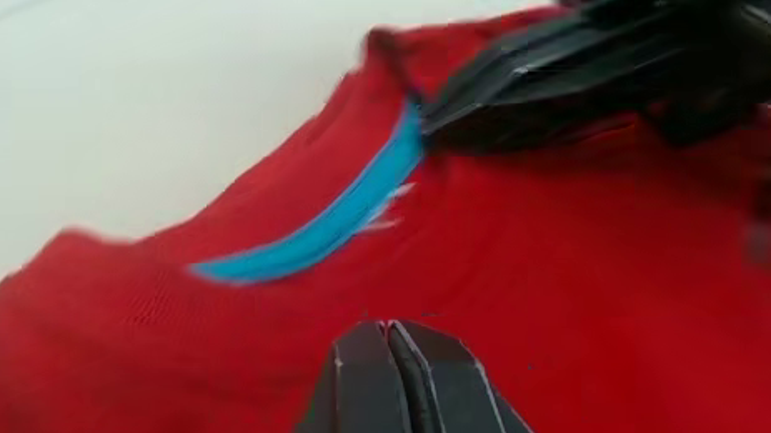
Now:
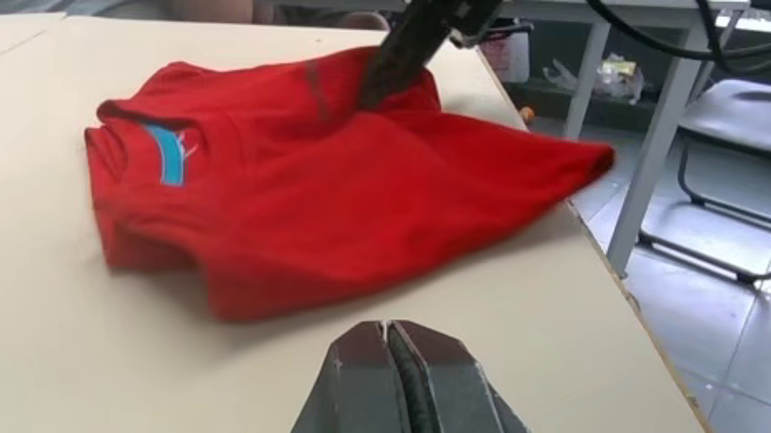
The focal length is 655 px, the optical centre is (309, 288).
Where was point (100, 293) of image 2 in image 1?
hidden
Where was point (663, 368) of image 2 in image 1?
out of view
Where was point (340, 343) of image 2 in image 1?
on the gripper
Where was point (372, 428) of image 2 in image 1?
on the gripper
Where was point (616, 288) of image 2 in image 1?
out of view
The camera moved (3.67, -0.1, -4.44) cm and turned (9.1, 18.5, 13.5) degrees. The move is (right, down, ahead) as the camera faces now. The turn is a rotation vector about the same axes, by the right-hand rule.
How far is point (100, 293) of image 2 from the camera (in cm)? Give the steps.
Match in image 1: hidden, so can't triangulate
Estimated depth ≈ 23.5 cm
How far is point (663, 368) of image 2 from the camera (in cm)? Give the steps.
Match in image 1: out of view, so can't triangulate
Estimated depth ≈ 21.3 cm
